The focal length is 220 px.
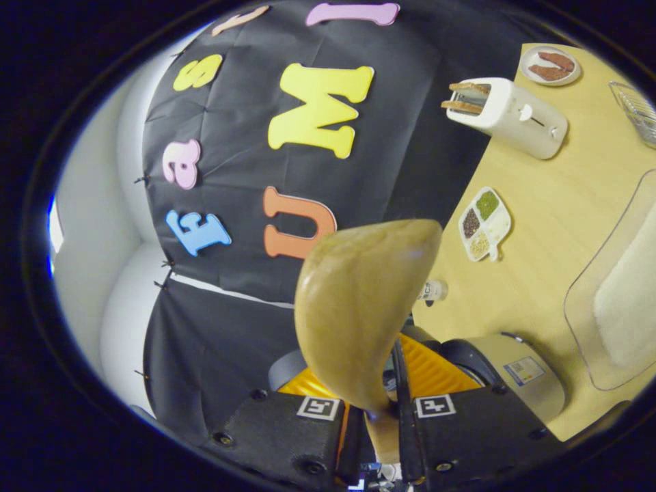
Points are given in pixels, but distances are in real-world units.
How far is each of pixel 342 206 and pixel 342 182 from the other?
0.097 metres

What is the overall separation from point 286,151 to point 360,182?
282 mm

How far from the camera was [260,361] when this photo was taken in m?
1.019

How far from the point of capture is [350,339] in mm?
53

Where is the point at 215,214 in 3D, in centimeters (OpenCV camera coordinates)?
(-49.5, -15.0, 86.2)

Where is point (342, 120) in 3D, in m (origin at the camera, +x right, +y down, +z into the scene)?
(0.022, -0.434, 0.577)

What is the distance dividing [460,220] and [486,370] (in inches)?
20.24

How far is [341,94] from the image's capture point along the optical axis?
520mm

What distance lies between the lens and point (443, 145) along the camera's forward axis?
1.767ft

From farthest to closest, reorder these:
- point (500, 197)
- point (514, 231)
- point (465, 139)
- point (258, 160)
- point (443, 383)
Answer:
point (258, 160) > point (465, 139) > point (500, 197) > point (514, 231) > point (443, 383)

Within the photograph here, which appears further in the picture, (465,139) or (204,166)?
(204,166)

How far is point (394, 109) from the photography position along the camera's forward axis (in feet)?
1.679

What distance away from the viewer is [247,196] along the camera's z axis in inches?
31.22

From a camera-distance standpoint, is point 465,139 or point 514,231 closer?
point 514,231

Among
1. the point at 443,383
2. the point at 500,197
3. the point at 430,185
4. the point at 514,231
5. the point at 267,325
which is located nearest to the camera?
the point at 443,383

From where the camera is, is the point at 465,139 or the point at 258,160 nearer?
the point at 465,139

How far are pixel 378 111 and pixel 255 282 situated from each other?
0.923 metres

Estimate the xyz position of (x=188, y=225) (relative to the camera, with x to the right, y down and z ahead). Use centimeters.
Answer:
(-68.6, -11.3, 90.4)

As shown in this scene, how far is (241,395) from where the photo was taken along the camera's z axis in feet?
2.827

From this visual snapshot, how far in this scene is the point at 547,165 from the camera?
22.9 centimetres

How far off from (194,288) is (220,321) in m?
0.230

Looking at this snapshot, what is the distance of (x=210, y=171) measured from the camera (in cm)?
75.8

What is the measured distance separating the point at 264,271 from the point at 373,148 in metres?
0.725
